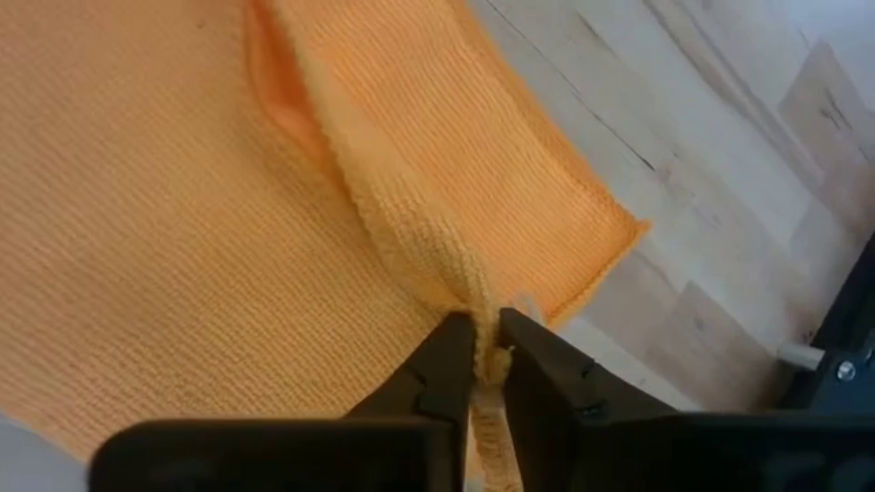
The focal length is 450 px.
- To center the orange towel at [295, 179] on the gripper's axis, what sideways and vertical motion is required? Report lengths in inches. Roughly is fine. Format: JSON Use signs: + is right and down.
- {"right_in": -2, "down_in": -1}
